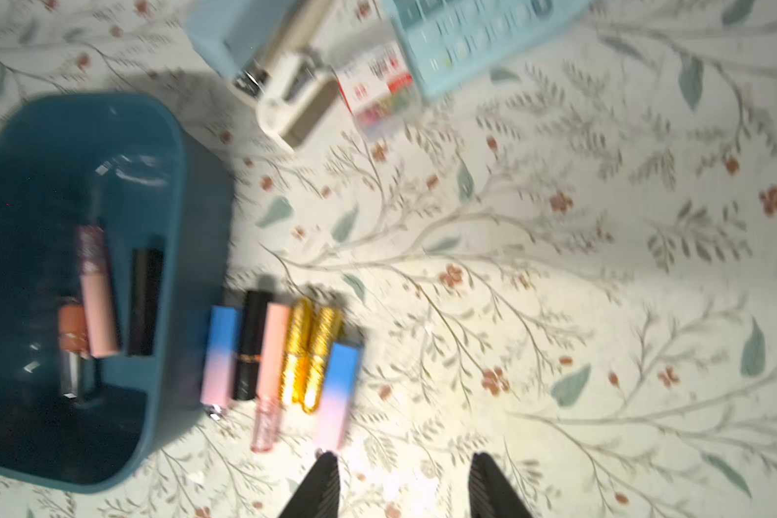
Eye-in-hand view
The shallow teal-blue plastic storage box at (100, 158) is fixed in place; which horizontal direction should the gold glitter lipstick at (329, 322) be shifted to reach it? Left.
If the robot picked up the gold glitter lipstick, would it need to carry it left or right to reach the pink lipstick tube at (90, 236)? Left.
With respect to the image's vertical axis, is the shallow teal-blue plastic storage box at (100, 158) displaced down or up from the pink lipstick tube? Up.
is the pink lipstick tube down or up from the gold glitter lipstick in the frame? Up.
